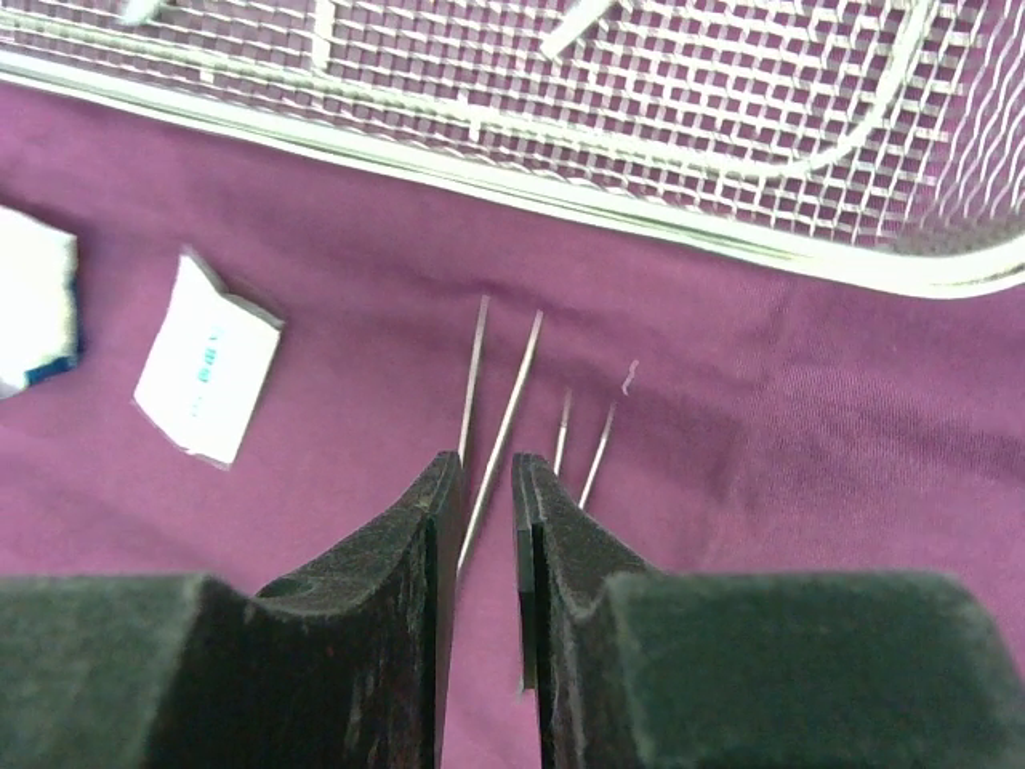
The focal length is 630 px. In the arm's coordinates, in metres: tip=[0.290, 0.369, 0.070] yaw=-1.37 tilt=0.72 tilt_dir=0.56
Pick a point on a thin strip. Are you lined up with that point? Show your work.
Thin strip: at (535, 329)
Where the gripper would land if it went straight down: (538, 412)
Error right in the image ≈ -0.001 m
Error up in the image ≈ 0.026 m
Image right, in the arm's axes = (cos(yaw), sin(yaw)) = (cos(-1.37), sin(-1.37)) = (0.199, -0.980)
Image up, in the arm's axes = (-sin(yaw), cos(yaw)) = (0.980, 0.199)
Move = error right × image right + error up × image up = -0.001 × (0.199, -0.980) + 0.026 × (0.980, 0.199) = (0.025, 0.006) m
Target = tip + move = (0.290, 0.369) + (0.025, 0.006) = (0.315, 0.375) m
Distance to move = √(0.025² + 0.006²) = 0.026 m
Lined up (within 0.02 m)? 0.026 ≥ 0.02, so no
